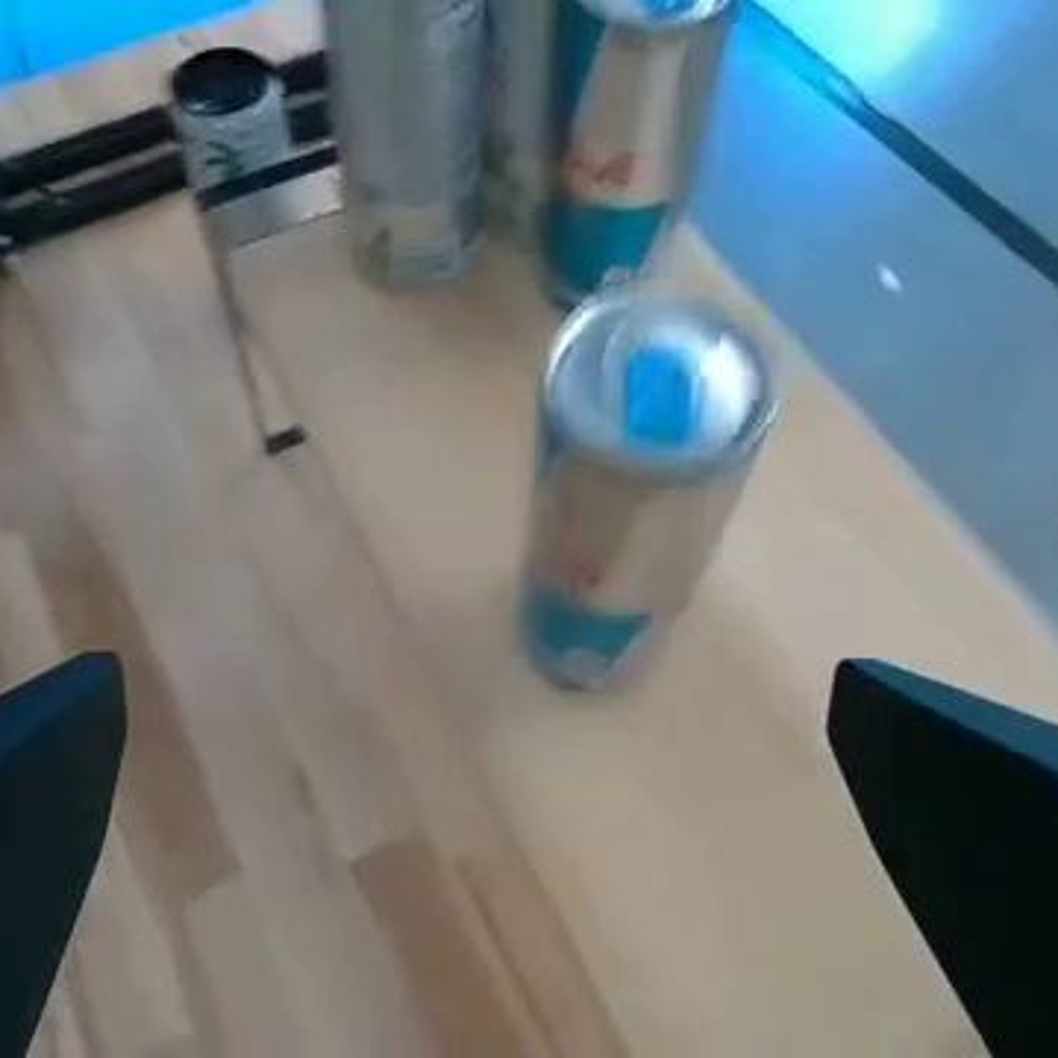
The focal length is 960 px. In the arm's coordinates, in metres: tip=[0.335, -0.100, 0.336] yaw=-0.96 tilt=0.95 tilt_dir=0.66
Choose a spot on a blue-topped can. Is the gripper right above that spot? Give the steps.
Blue-topped can: pixel (648, 483)
Going straight down, the gripper lands at: (492, 1027)
Offset right in the picture ≈ 0.038 m
Offset up in the picture ≈ 0.080 m
Picture right, in the arm's axes = (cos(yaw), sin(yaw)) = (cos(-0.96), sin(-0.96)) = (0.574, -0.819)
Picture up, in the arm's axes = (-sin(yaw), cos(yaw)) = (0.819, 0.574)
Move = offset right × picture right + offset up × picture up = 0.038 × (0.574, -0.819) + 0.080 × (0.819, 0.574) = (0.087, 0.015) m
Goal = tip + move = (0.335, -0.100) + (0.087, 0.015) = (0.422, -0.085) m
Length of the move = √(0.087² + 0.015²) = 0.088 m
Lined up (within 0.02 m)? 0.088 ≥ 0.02, so no
